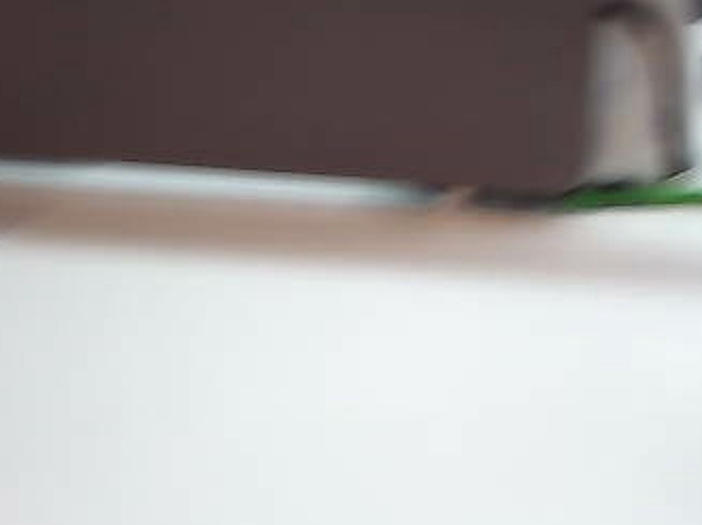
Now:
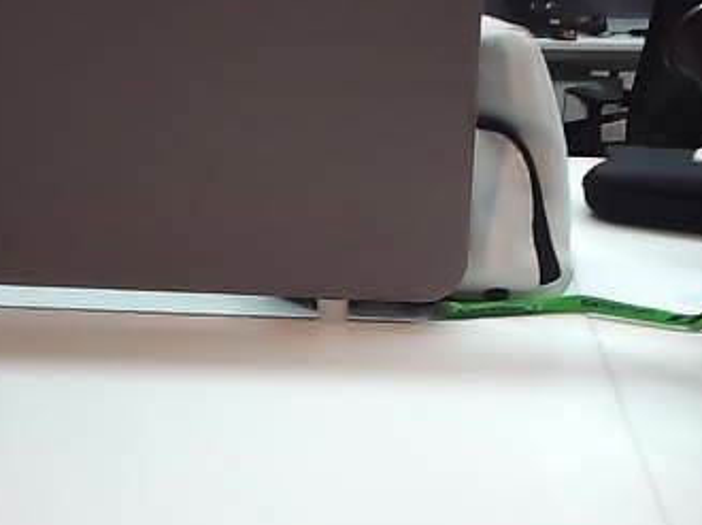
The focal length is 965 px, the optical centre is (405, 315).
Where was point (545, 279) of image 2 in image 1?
[670, 172]
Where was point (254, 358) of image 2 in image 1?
[381, 250]
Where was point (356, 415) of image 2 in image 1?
[482, 317]
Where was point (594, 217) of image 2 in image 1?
out of view
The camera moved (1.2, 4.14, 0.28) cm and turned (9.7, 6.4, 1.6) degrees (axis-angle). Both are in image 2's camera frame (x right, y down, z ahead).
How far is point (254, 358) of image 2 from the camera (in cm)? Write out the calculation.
In image 1: (381, 250)
Lens distortion: small
Corrected for the turn = (381, 250) rotated by (-9.7, -6.4, -1.6) degrees = (272, 416)
Disparity in y = 416 - 358 = 58 px
Pixels from centre = 416 - 315 = 101 px
Depth = (focal length × move down - pixels from centre × move ahead) / disparity = (965 × 4.14 - 101 × 0.28) / 58 = (3995.1 - 28.28) / 58 = 3966.82 / 58 = 68.4 cm
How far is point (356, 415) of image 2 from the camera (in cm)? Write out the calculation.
In image 1: (482, 317)
Lens distortion: small
Corrected for the turn = (482, 317) rotated by (-9.7, -6.4, -1.6) degrees = (376, 481)
Disparity in y = 481 - 415 = 66 px
Pixels from centre = 481 - 315 = 166 px
Depth = (focal length × move down - pixels from centre × move ahead) / disparity = (965 × 4.14 - 166 × 0.28) / 66 = (3995.1 - 46.48) / 66 = 3948.62 / 66 = 59.8 cm
